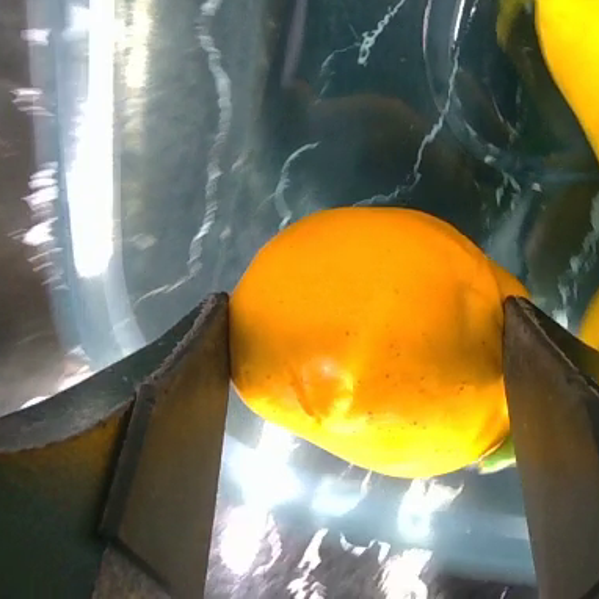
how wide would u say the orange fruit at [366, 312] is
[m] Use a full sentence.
The span of the orange fruit at [366, 312] from edge to edge is 0.059 m.
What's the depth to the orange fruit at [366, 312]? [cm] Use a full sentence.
The estimated depth of the orange fruit at [366, 312] from the camera is 12.8 cm.
